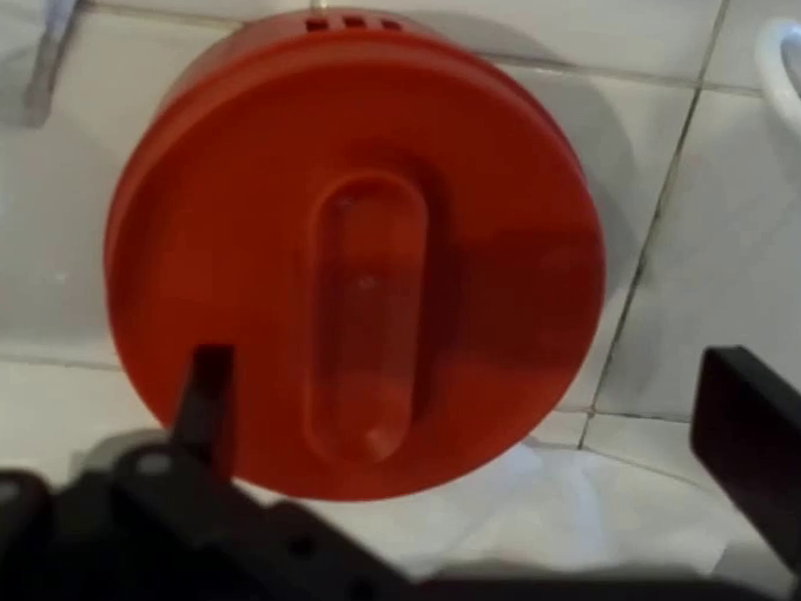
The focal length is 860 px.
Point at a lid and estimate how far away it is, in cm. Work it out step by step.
Pixel: (356, 223)
Edge pixels: (107, 279), (602, 251)
Span in the image = √((602 − 107)² + (279 − 251)²) = 496 px
Real span ≈ 11.2 cm
Distance from the camera = focal length × real span ÷ span in the image = 860 × 11.2 ÷ 496 = 19.4 cm
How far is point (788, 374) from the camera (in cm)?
28.9
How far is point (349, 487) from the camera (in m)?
0.219
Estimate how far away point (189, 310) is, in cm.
19.6
